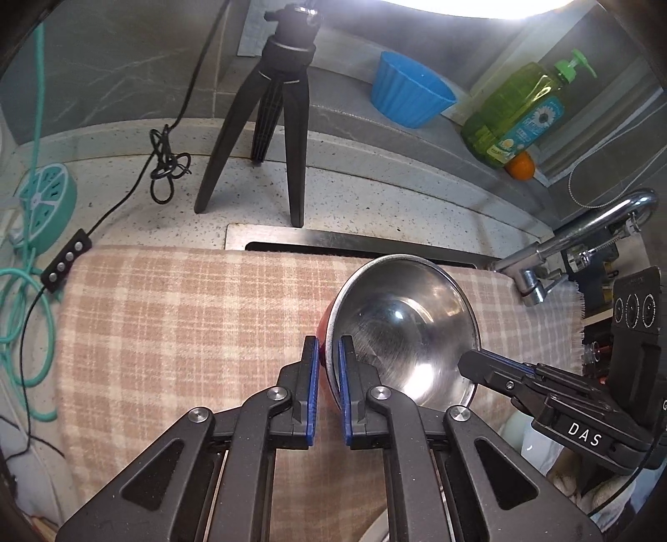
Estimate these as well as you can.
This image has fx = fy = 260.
Tell me the distance from the camera to the point at column 348, row 265. No need to be exact. Reply in plain English.
0.24 m or so.
How far off is the point at column 521, row 435 from the point at column 348, row 265? No need to be exact. Reply in plain English.
Estimated: 0.28 m.
Which has more distance from the camera: the point at column 280, row 261 or the point at column 535, row 215? Reply in plain English.
The point at column 535, row 215 is farther.
Work out how far the point at column 413, row 139 is from the camera's viewpoint. No need to be exact. Reply in plain English.
Its depth is about 0.28 m.
